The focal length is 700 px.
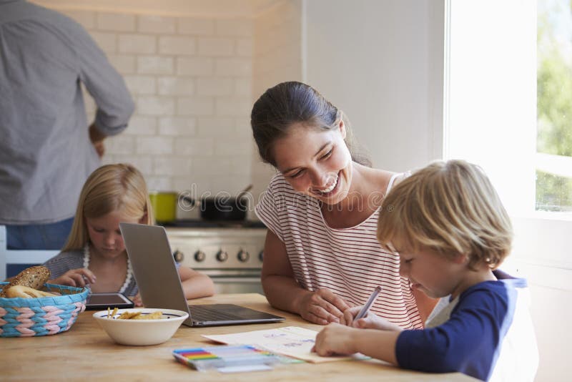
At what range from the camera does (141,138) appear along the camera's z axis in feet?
14.4

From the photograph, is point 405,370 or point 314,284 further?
point 314,284

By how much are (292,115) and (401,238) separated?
1.96ft

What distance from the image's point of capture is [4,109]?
2924 millimetres

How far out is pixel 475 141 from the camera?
2.50 m

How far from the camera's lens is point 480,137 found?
2498 mm

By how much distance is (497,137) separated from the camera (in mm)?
2463

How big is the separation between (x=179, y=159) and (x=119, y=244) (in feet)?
6.92

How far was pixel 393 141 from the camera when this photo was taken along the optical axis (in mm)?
2877

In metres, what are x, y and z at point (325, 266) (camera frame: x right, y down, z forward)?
(0.12, 0.23, 2.12)

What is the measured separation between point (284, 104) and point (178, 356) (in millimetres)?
834

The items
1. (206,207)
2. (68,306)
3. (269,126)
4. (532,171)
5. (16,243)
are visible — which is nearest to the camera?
(68,306)

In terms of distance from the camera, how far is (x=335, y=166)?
191 cm

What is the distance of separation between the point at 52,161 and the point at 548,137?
1.99 metres

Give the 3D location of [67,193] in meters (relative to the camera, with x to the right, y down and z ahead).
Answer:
(-0.94, 0.01, 3.00)

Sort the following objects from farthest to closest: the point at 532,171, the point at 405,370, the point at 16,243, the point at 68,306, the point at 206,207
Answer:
1. the point at 206,207
2. the point at 16,243
3. the point at 532,171
4. the point at 68,306
5. the point at 405,370

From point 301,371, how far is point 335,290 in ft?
2.89

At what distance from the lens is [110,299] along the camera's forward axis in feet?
6.89

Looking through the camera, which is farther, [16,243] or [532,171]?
[16,243]

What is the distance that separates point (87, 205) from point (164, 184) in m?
2.00

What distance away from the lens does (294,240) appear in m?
2.15

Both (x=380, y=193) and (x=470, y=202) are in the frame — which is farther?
(x=380, y=193)

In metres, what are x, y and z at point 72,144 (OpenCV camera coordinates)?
(-0.94, -0.20, 3.05)
